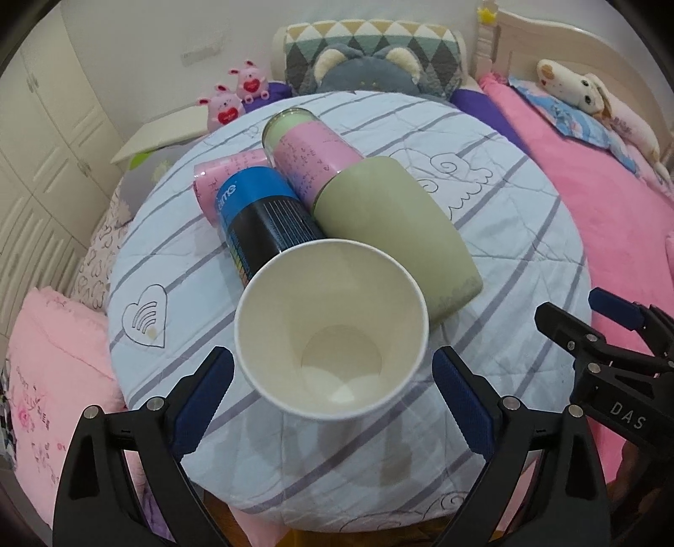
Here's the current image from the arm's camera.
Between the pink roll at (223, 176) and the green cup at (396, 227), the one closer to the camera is the green cup.
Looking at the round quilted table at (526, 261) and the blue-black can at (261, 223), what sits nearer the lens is the blue-black can.
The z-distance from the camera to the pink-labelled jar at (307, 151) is 0.18m.
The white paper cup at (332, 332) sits 0.17m from the camera.
